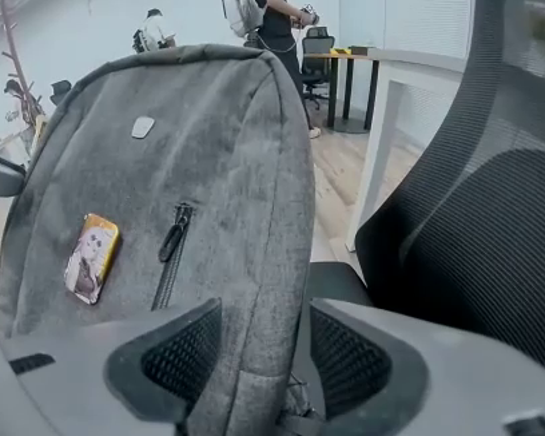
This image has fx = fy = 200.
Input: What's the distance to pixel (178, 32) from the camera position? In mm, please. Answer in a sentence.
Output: The distance between the lens and pixel (178, 32) is 1978 mm.
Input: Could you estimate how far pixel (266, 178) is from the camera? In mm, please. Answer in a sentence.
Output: Pixel (266, 178) has a depth from the camera of 120 mm.
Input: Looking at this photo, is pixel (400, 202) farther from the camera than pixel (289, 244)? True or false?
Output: true
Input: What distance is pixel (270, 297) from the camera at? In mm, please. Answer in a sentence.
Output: Pixel (270, 297) lies at roughly 103 mm from the camera.
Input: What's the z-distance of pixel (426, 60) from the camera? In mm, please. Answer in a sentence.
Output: Pixel (426, 60) is at a depth of 255 mm.
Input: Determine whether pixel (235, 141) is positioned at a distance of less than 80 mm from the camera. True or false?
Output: false
